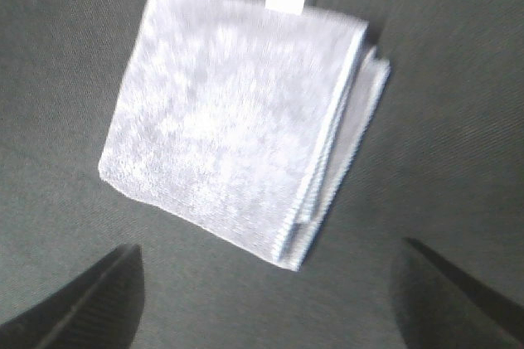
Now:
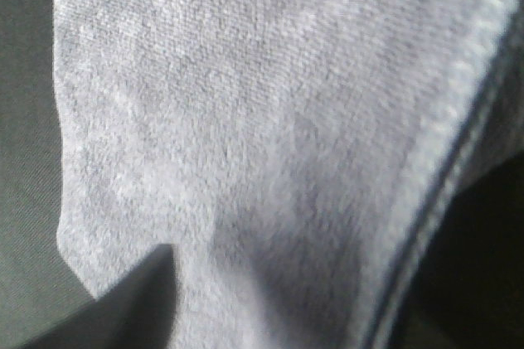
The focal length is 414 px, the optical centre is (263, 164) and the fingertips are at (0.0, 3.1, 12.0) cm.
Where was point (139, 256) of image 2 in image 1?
[176, 163]
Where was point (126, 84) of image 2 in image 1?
[185, 70]
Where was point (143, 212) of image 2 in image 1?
[182, 137]
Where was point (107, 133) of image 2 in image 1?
[161, 97]
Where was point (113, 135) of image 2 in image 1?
[165, 97]
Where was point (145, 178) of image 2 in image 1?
[186, 119]
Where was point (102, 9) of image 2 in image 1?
[178, 33]
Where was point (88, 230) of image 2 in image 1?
[134, 154]
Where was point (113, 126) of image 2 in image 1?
[167, 92]
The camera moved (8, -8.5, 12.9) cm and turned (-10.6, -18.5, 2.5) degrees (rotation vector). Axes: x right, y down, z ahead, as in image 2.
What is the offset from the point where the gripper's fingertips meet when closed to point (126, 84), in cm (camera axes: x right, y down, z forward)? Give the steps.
Same point in image 1: (185, 70)
Lens distortion: small
Corrected for the turn = (185, 70) rotated by (10.6, 18.5, -2.5) degrees = (314, -13)
Shift in x = 314 − 126 = 188 px
Pixels from centre = 314 − 263 = 51 px
Depth = (focal length × move right − pixels from centre × move ahead) / shift = (414 × 8 − 51 × 12.9) / 188 = (3312 − 657.9) / 188 = 2654.1 / 188 = 14.1 cm
Right of the camera = (x − centre x) × depth / focal length = (126 − 263) × 14.1 / 414 = -4.7 cm
Down from the camera = (y − centre y) × depth / focal length = (84 − 164) × 14.1 / 414 = -2.7 cm
From the fingertips = (right, down, depth) − fingertips = (-4.7, -2.7, 14.1) − (0.0, 3.1, 12.0) = (-4.7, -5.8, 2.1) cm
Is that point where the fingertips would close? no
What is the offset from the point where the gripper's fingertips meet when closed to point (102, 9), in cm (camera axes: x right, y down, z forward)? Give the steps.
Same point in image 1: (178, 33)
Lens distortion: small
Corrected for the turn = (178, 33) rotated by (10.6, 18.5, -2.5) degrees = (304, -54)
Shift in x = 304 − 102 = 202 px
Pixels from centre = 304 − 263 = 41 px
Depth = (focal length × move right − pixels from centre × move ahead) / shift = (414 × 8 − 41 × 12.9) / 202 = (3312 − 528.9) / 202 = 2783.1 / 202 = 13.8 cm
Right of the camera = (x − centre x) × depth / focal length = (102 − 263) × 13.8 / 414 = -5.4 cm
Down from the camera = (y − centre y) × depth / focal length = (9 − 164) × 13.8 / 414 = -5.2 cm
From the fingertips = (right, down, depth) − fingertips = (-5.4, -5.2, 13.8) − (0.0, 3.1, 12.0) = (-5.4, -8.3, 1.8) cm
Is that point where the fingertips would close? no
